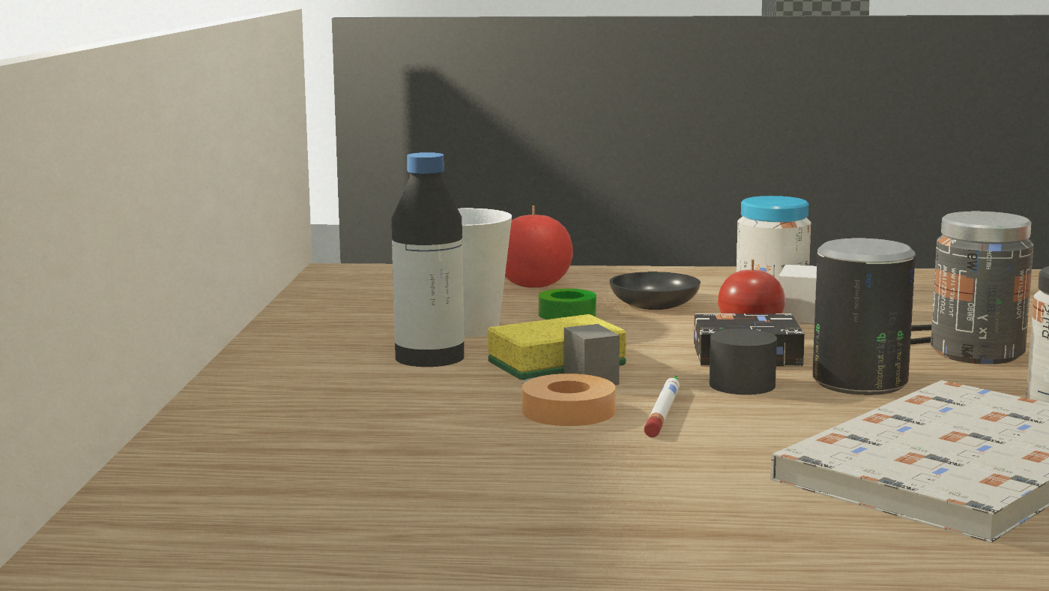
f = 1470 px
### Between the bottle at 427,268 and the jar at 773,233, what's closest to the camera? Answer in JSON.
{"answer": "bottle"}

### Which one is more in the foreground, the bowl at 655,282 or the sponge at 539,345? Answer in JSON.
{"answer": "sponge"}

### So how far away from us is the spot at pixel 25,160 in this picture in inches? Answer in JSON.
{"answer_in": 34}

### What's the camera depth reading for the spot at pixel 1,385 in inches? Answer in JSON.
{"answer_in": 32}

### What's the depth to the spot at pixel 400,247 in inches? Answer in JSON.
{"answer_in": 47}

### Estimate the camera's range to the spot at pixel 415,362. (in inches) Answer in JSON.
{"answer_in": 48}

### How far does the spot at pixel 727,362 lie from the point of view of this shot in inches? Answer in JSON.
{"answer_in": 45}

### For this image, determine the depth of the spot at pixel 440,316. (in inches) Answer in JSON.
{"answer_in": 47}

